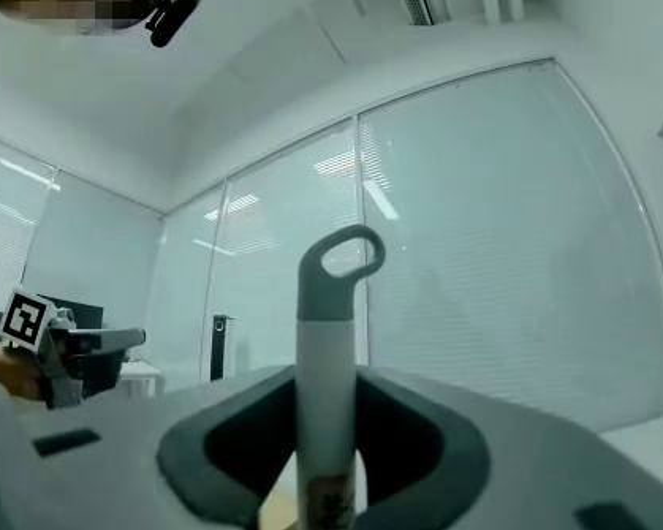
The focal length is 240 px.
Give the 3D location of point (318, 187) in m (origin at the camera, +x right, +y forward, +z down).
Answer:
(-0.069, 1.224, -0.410)

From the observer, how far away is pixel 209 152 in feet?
6.629

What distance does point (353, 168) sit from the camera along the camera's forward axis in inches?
44.61

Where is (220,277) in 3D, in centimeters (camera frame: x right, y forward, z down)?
(-71.4, 147.2, 8.5)

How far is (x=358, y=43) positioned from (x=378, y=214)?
146.6cm

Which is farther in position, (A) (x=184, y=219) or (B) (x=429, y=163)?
(A) (x=184, y=219)

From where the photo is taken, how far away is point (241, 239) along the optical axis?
4.759 ft

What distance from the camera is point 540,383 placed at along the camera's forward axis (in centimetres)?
56.4

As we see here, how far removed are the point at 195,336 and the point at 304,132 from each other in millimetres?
1522

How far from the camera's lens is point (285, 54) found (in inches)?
67.07

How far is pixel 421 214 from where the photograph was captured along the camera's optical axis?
0.903 m

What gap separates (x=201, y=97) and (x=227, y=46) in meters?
0.700

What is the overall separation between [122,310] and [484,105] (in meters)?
3.017

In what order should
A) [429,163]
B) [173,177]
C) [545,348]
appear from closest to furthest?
1. [545,348]
2. [429,163]
3. [173,177]

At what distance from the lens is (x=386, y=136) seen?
107.0cm

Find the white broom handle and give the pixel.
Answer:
(325, 402)

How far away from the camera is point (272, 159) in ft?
4.900
